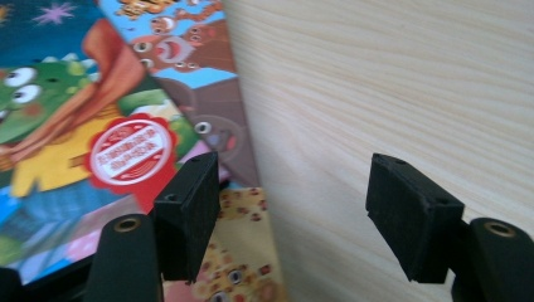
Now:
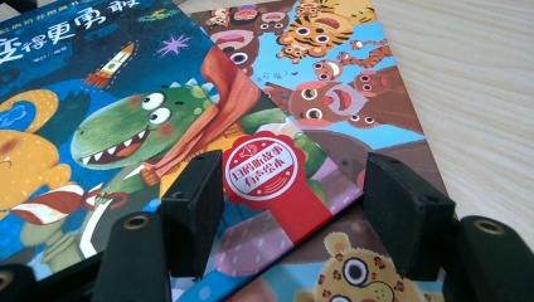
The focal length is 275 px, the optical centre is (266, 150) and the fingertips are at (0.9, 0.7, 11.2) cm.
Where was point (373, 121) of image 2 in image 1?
[195, 66]
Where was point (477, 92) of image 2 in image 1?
[304, 42]
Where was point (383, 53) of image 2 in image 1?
[214, 8]
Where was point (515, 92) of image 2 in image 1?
[331, 41]
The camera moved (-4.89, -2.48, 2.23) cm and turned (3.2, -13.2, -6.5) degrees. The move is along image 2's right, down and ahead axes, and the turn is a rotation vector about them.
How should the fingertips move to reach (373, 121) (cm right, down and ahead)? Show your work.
In image 1: (195, 66)
Lens distortion: small
Corrected for the turn = (195, 66) rotated by (-3.2, 13.2, 6.5) degrees = (269, 81)
Disparity in x = 269 - 373 = -104 px
Pixels from centre = 269 - 266 = 3 px
Depth = (focal length * move right - pixels from centre * move ahead) / disparity = (275 * (-4.89) - 3 * 2.23) / (-104) = (-1344.75 - 6.69) / (-104) = -1351.44 / (-104) = 13.0 cm
Right of the camera = (x - centre x) * depth / focal length = (373 - 266) * 13.0 / 275 = 5.1 cm
Down from the camera = (y - centre y) * depth / focal length = (121 - 150) * 13.0 / 275 = -1.4 cm
From the fingertips = (right, down, depth) - fingertips = (5.1, -1.4, 13.0) - (0.9, 0.7, 11.2) = (4.2, -2.1, 1.8) cm
Is that point where the fingertips would close? no
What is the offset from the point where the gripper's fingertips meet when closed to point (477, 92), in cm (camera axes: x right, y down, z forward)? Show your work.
In image 1: (304, 42)
Lens distortion: small
Corrected for the turn = (304, 42) rotated by (-3.2, 13.2, 6.5) degrees = (382, 62)
Disparity in x = 382 - 477 = -95 px
Pixels from centre = 382 - 266 = 116 px
Depth = (focal length * move right - pixels from centre * move ahead) / disparity = (275 * (-4.89) - 116 * 2.23) / (-95) = (-1344.75 - 258.68) / (-95) = -1603.43 / (-95) = 16.9 cm
Right of the camera: about 13.2 cm
Down from the camera: about -3.6 cm
From the fingertips = (right, down, depth) - fingertips = (13.2, -3.6, 16.9) - (0.9, 0.7, 11.2) = (12.3, -4.3, 5.7) cm
Is that point where the fingertips would close? no
